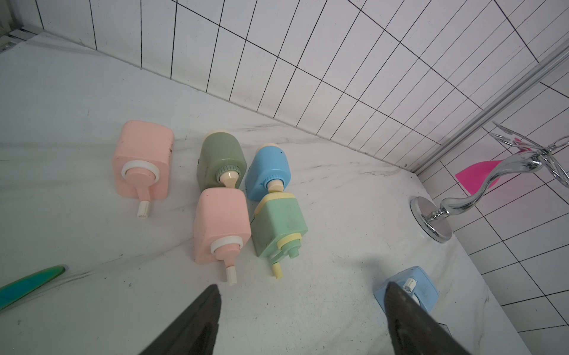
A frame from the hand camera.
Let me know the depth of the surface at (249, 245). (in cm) 30.4 centimeters.
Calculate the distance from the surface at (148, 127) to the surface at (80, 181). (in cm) 10.3 centimeters.
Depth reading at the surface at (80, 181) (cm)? 24.5 centimeters.
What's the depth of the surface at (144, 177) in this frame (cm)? 22.7 centimeters.
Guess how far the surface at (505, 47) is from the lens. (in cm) 54.9 centimeters.
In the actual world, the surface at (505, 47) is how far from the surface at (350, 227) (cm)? 64.2 centimeters.
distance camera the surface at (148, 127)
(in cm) 24.9 centimeters.
